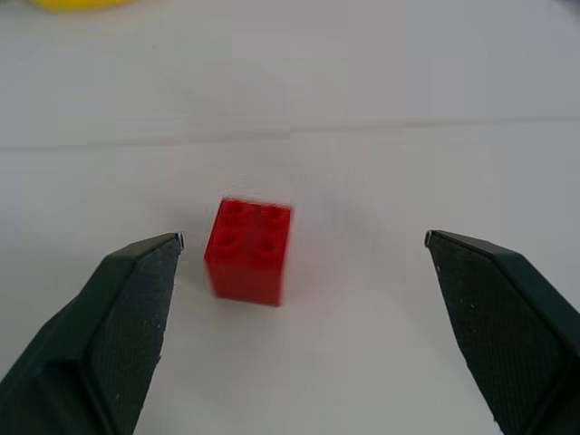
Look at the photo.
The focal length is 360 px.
Q: Is the red cube at 248,250 less than 300 mm from the camera? Answer yes or no.
A: yes
Q: Is the spot at pixel 537,344 less than 90 mm from the camera? Answer yes or no.
A: yes
Q: Is the spot at pixel 293,309 less than 82 mm from the camera? Answer yes or no.
A: no
Q: Is the spot at pixel 139,358 less than 50 mm from the camera? Answer yes or no.
A: no
Q: Is the spot at pixel 159,268 less than 40 mm from the camera? Answer yes or no.
A: no
Q: Is the spot at pixel 158,351 less than 40 mm from the camera? Answer yes or no.
A: no
Q: Depth to the spot at pixel 132,323, please. No need to be exact.
A: I'd say 70 mm.
Q: Kindly provide the distance between the red cube at 248,250 and the spot at pixel 159,268. No need to be exact.
A: I get 55 mm.
